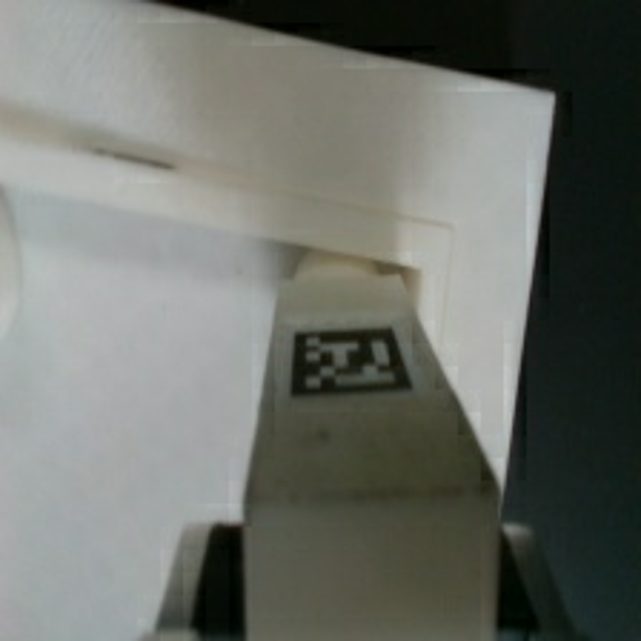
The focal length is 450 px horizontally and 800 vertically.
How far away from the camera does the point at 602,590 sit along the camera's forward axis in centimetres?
15.9

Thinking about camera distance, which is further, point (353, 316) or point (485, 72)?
point (485, 72)

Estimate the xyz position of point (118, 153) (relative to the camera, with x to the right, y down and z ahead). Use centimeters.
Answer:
(-5.0, -2.2, 11.1)

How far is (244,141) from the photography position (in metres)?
0.110

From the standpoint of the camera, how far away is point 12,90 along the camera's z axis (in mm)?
110

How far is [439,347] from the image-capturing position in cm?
11.7

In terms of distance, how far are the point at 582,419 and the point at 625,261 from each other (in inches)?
1.22

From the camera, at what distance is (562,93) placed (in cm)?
13.2

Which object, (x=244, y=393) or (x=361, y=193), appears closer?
(x=361, y=193)

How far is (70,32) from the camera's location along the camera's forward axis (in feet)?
0.351

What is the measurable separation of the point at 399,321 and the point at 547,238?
7.6 centimetres

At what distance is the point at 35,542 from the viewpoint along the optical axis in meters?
0.158

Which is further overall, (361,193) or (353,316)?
(361,193)

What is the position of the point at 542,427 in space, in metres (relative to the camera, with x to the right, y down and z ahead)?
(0.071, 0.021, 0.149)

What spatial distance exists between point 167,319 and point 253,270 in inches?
1.15

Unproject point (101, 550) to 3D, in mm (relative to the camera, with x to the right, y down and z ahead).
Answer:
(-78, 46, 158)

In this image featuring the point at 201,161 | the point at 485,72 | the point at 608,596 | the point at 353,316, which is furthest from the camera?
the point at 608,596

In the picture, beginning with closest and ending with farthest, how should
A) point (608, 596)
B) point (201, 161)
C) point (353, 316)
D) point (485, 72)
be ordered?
point (353, 316)
point (201, 161)
point (485, 72)
point (608, 596)

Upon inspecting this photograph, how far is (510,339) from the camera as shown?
0.116 meters

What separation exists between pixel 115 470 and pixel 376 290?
9.8 centimetres

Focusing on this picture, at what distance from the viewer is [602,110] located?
133 mm

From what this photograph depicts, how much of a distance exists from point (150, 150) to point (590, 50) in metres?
0.123

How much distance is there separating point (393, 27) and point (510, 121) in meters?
0.039
